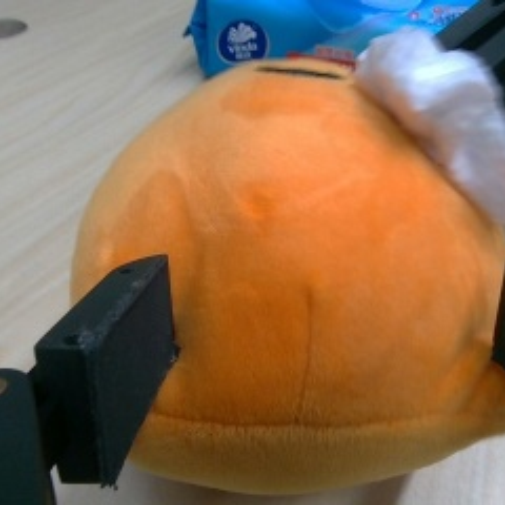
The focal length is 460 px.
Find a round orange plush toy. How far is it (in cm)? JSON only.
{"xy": [335, 384], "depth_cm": 10.0}
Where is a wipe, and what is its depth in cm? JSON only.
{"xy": [432, 85], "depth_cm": 10.8}
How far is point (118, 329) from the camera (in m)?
0.070
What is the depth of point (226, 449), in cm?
8.8
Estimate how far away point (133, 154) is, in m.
0.107
